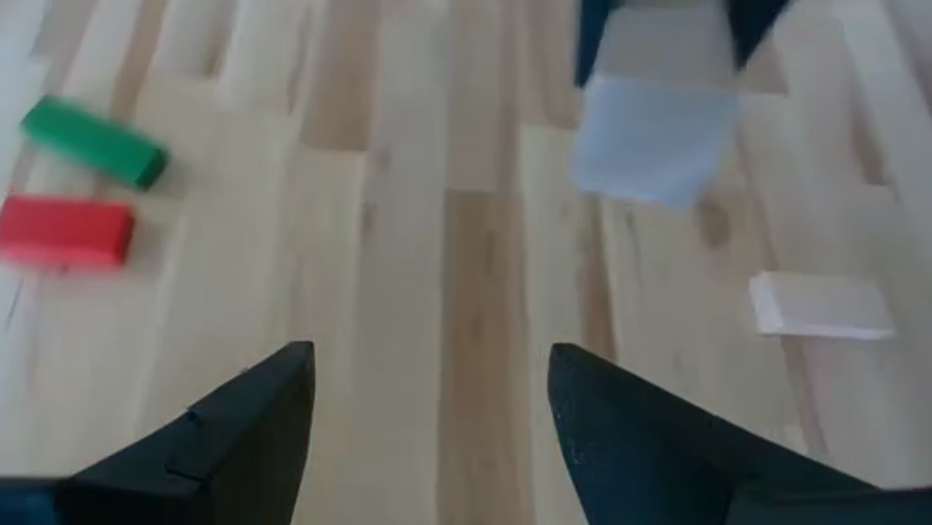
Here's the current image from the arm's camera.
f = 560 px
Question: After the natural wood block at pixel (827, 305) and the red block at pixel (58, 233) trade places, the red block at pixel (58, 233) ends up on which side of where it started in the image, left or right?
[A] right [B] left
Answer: [A] right

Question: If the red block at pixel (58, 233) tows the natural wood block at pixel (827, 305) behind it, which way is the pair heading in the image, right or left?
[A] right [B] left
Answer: [B] left

